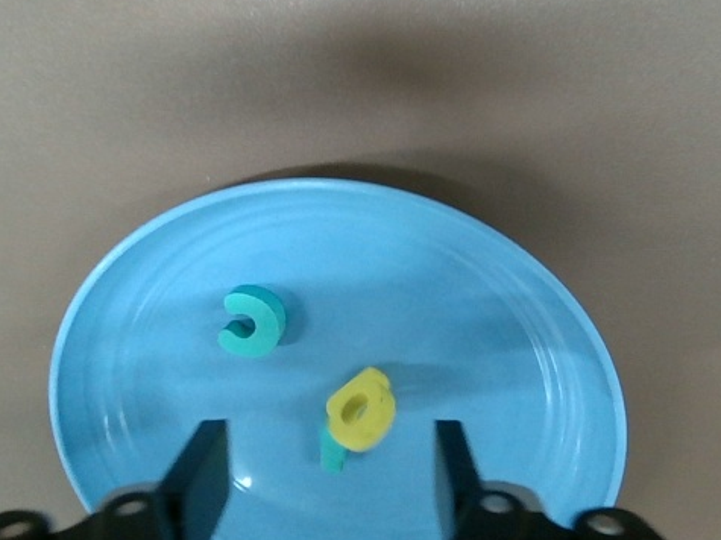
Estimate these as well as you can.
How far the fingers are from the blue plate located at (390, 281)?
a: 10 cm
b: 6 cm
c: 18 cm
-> b
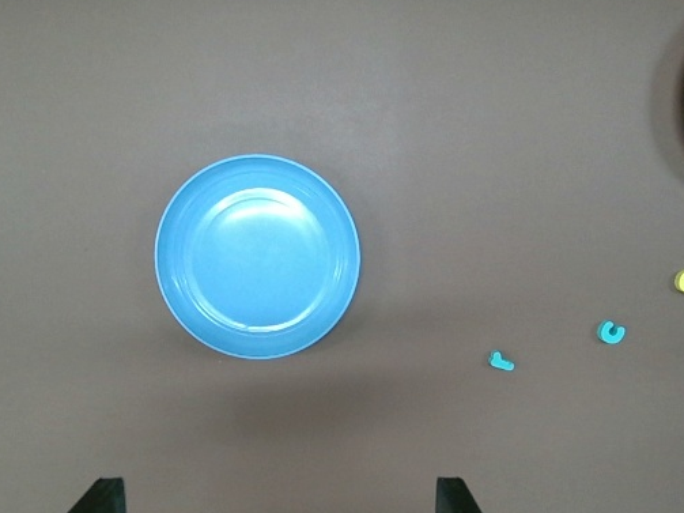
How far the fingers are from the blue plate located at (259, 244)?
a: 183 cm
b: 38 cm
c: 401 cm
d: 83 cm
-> b
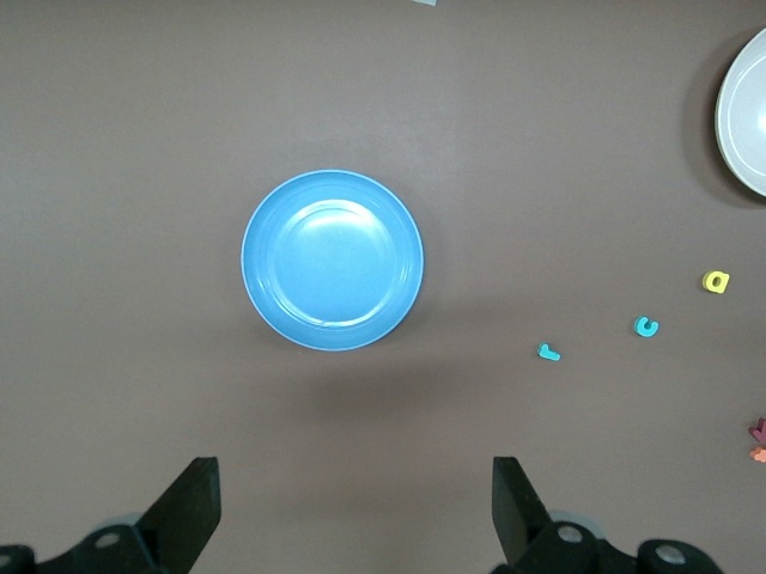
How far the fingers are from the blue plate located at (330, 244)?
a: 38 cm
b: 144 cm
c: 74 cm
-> a
